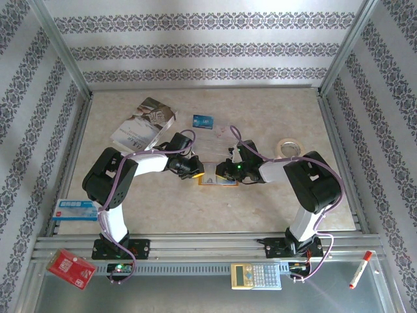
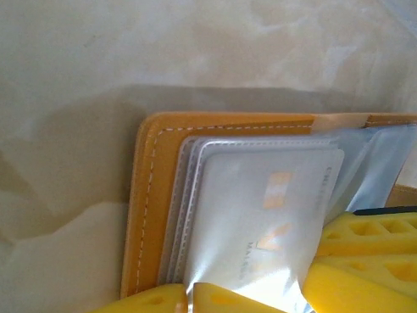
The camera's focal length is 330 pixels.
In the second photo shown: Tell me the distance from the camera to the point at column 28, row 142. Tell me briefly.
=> Roughly 0.059 metres.
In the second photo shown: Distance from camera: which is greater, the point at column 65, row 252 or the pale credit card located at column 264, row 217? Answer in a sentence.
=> The farther one is the pale credit card located at column 264, row 217.
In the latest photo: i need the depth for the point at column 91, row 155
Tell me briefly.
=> Depth: 0.068 metres.
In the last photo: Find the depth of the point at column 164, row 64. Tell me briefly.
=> I'd say 0.074 metres.
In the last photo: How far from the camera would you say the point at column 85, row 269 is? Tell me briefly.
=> 0.075 metres, roughly.
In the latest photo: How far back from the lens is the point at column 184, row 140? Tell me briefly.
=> It's 0.075 metres away.
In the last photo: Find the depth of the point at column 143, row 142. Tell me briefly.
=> 0.070 metres from the camera.
